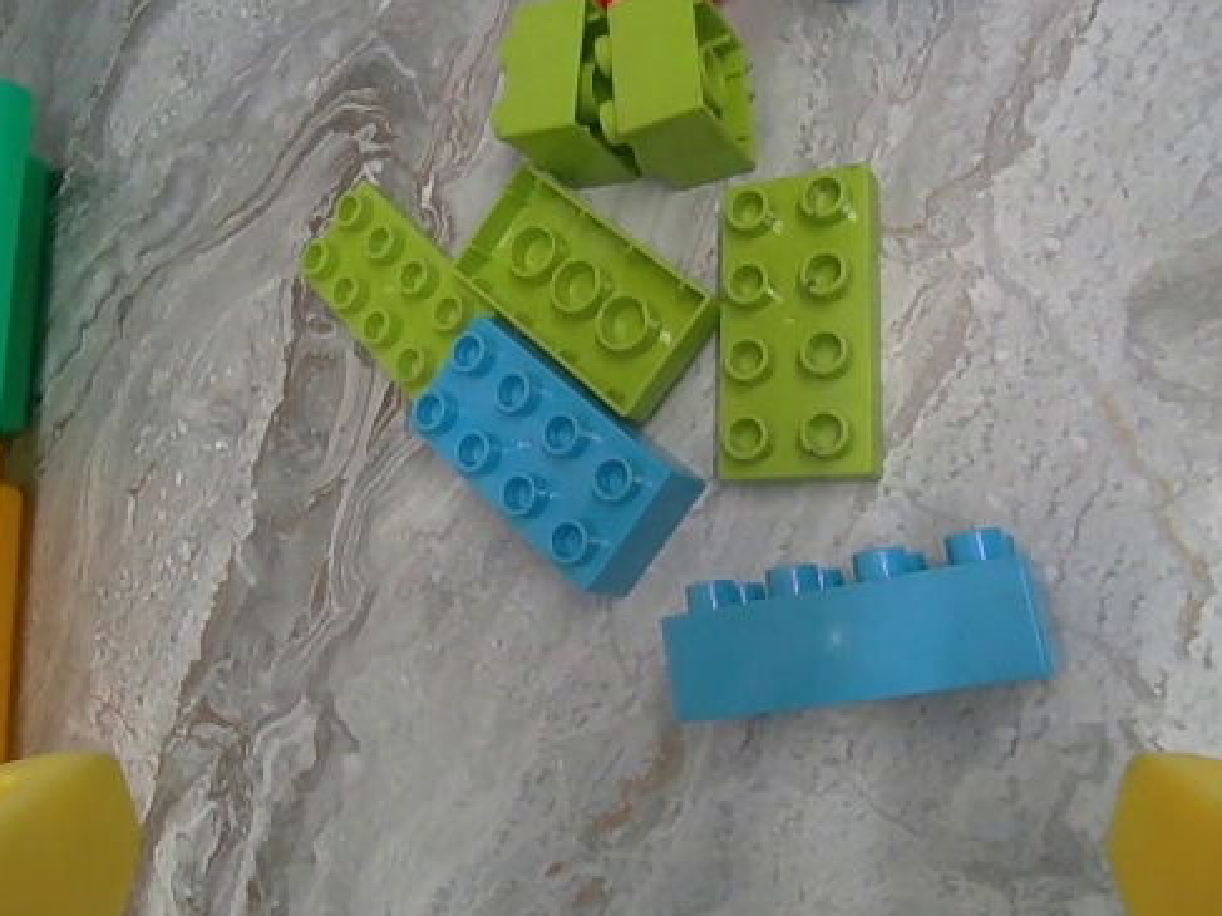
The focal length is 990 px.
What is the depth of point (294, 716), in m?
0.259
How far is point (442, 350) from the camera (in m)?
0.241
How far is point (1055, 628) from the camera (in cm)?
15.9
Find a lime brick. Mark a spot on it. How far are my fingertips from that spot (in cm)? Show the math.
Where the fingertips would meet: at (618, 811), depth ≈ 9.3 cm
Lime brick: at (801, 307), depth ≈ 19.9 cm
Forward = object depth - fingertip depth = 19.9 - 9.3 = 10.6 cm
Right of the fingertips ≈ 3.9 cm
Down from the fingertips ≈ -6.2 cm
Total distance = √(forward² + right² + down²) = √(10.6² + 3.9² + (-6.2)²) = 12.9 cm
